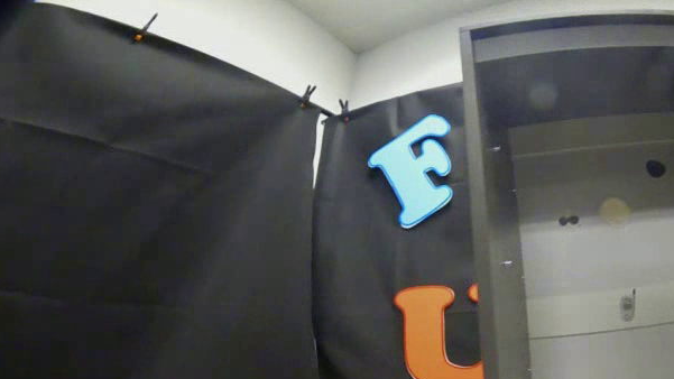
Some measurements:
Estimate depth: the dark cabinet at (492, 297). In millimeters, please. About 251 mm.
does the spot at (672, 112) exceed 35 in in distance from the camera No.
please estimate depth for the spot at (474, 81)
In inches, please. About 14.3 in.
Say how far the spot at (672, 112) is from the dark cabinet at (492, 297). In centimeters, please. About 54.0 cm.
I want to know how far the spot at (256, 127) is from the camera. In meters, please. About 1.000 m.
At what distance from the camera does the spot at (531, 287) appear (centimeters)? About 45.3 cm.
